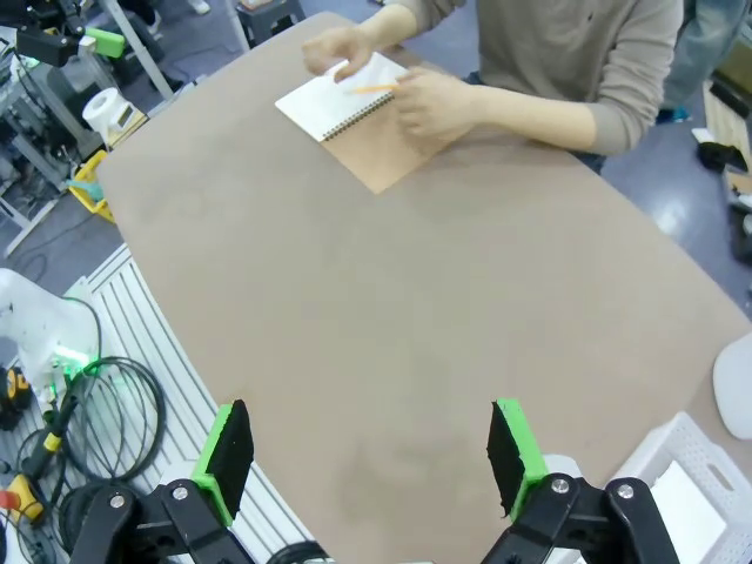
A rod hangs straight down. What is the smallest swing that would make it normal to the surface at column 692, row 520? 1 deg
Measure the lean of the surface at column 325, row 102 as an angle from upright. 90 deg
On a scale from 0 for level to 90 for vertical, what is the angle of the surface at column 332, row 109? 0 deg
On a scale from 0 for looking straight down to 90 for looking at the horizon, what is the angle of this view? 25 deg
